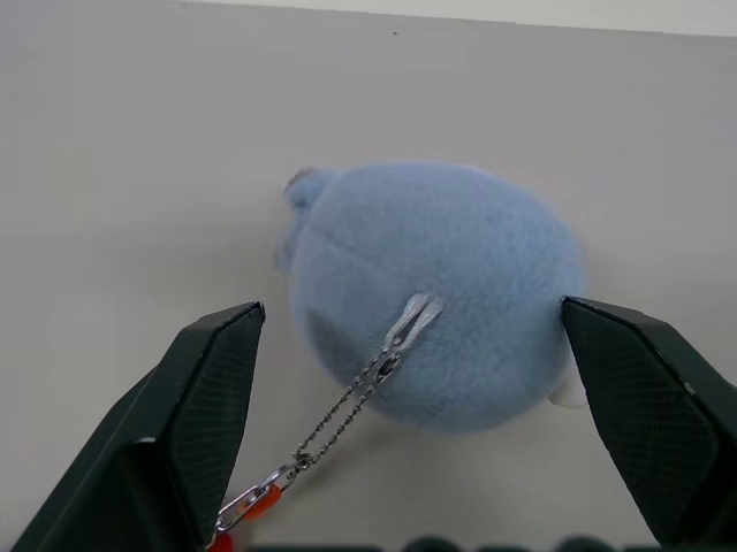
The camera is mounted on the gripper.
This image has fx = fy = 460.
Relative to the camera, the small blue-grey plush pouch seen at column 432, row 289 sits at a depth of 4 in.
